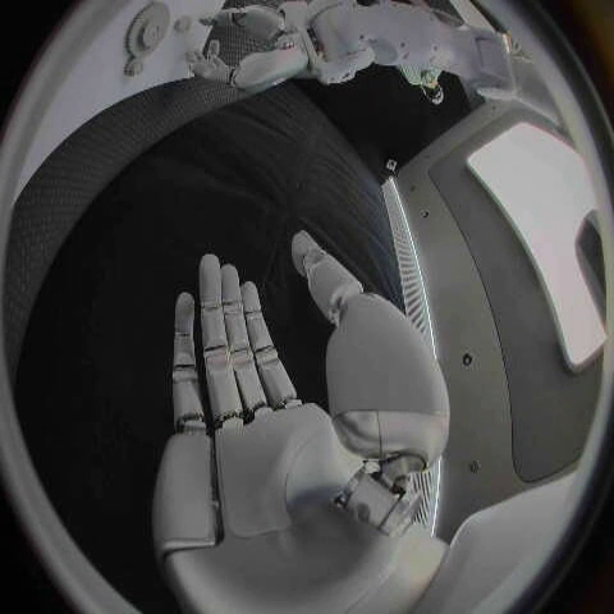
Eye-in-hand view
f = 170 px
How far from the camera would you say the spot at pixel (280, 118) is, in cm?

96.9 cm

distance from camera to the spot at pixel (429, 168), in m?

1.524 m

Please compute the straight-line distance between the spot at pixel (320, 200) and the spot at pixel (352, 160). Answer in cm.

112.0 cm

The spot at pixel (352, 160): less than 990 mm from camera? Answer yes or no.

No

